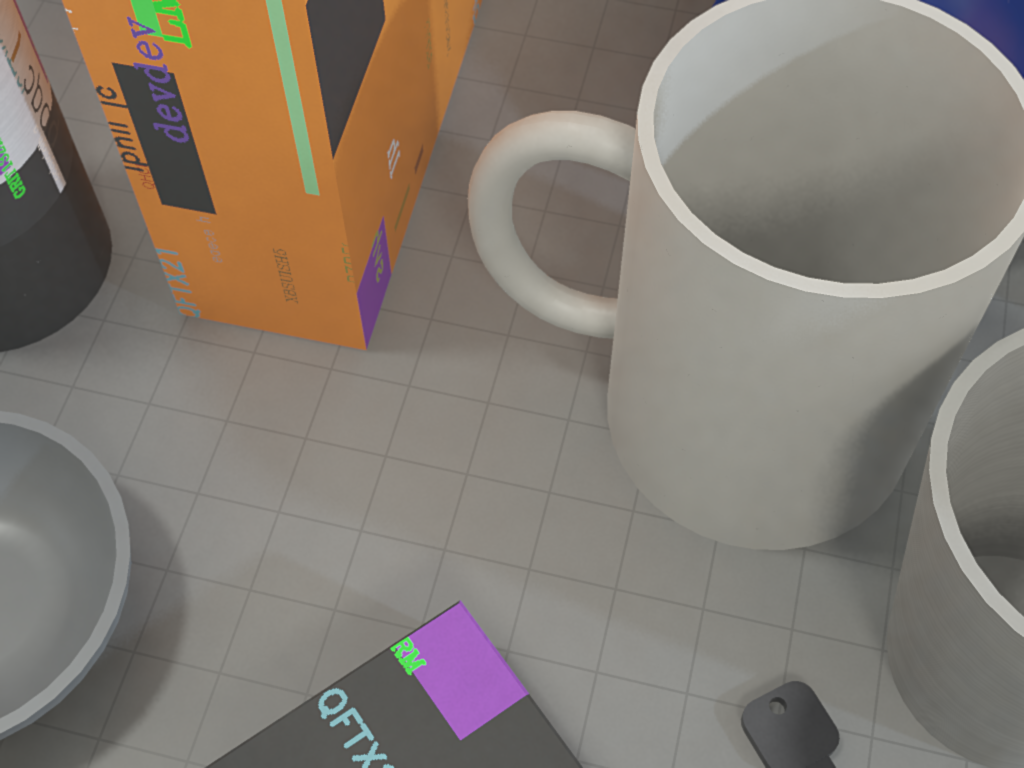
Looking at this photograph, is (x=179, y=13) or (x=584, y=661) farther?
(x=584, y=661)

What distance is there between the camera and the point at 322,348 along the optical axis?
0.370 meters

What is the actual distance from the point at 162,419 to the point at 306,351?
1.60 inches

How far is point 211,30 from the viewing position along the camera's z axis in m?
0.276

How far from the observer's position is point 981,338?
37.0 cm

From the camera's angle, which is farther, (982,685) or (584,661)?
(584,661)

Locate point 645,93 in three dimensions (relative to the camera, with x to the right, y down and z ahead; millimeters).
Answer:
(26, -56, 271)

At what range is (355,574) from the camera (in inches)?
13.29

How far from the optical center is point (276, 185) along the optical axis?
1.033ft

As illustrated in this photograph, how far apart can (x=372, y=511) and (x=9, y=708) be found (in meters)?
0.093

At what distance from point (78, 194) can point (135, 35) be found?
0.278 feet

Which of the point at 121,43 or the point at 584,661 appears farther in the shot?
the point at 584,661

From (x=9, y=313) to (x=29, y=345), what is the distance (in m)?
0.015

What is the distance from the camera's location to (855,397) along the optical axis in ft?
0.911

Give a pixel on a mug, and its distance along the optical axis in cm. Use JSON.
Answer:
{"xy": [806, 189], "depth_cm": 33.7}

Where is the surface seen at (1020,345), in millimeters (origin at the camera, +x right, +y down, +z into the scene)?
(96, -7, 268)

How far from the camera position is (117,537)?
31.5 centimetres

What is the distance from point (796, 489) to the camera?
0.312 metres
